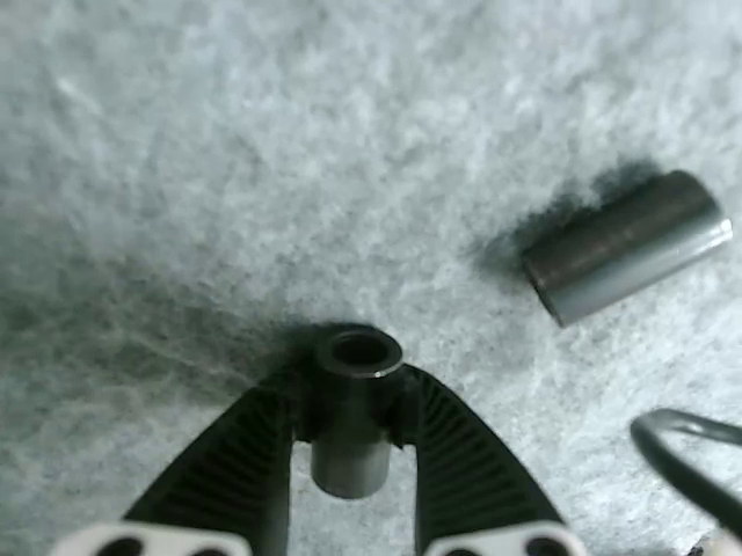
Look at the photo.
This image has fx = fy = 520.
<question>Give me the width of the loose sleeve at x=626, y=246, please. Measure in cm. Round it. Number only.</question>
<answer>2</answer>
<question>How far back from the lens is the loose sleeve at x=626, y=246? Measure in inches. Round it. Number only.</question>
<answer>4</answer>
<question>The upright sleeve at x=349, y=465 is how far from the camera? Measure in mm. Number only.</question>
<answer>108</answer>
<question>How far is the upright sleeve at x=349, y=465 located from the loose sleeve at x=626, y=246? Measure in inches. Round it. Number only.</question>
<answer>3</answer>
